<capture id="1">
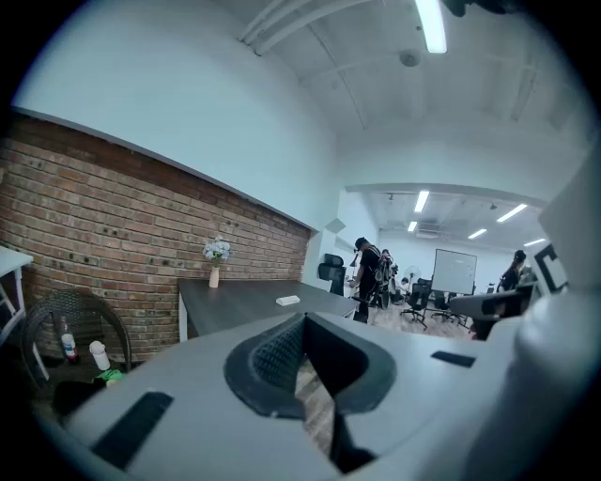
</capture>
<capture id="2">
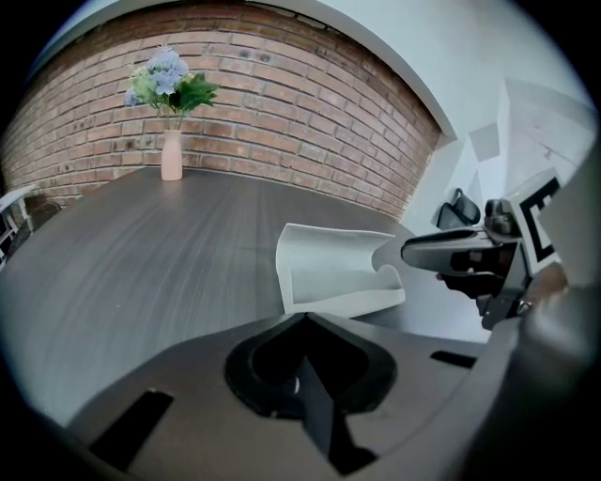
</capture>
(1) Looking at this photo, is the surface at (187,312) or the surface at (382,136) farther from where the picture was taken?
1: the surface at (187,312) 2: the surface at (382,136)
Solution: 2
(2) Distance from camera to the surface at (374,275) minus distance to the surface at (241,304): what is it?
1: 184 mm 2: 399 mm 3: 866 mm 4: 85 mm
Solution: 4
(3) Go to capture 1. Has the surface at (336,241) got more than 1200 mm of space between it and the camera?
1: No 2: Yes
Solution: 2
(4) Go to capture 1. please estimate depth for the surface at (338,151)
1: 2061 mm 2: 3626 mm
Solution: 1
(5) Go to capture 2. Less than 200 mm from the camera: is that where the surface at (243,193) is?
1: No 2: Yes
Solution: 1
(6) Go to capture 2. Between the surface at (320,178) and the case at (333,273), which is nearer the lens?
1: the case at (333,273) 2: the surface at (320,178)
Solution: 1
